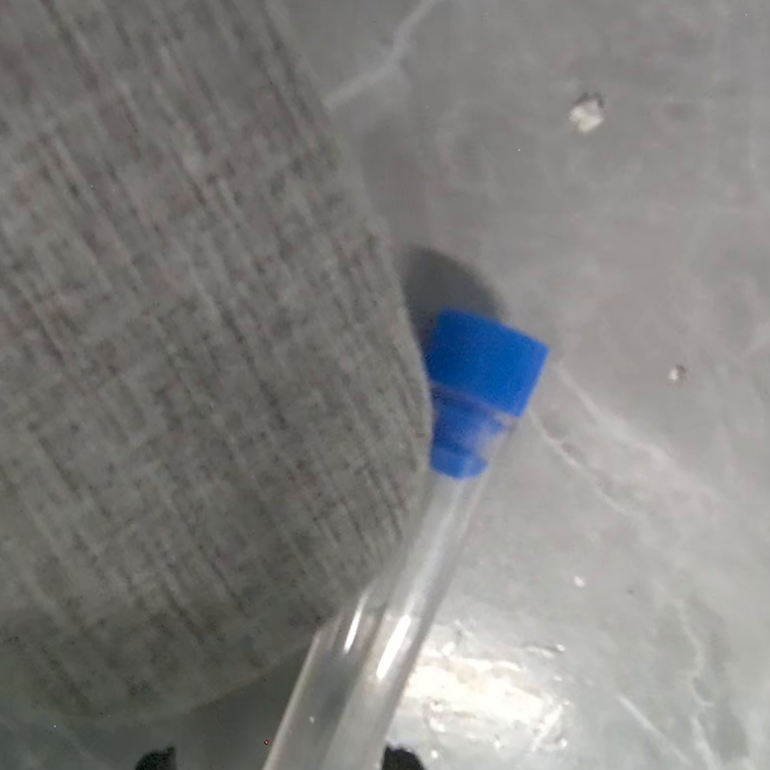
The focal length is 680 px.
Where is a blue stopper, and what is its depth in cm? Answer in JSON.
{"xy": [485, 363], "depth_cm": 9.8}
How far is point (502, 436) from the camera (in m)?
0.10
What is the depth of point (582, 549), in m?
0.11
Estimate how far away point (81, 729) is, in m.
0.11
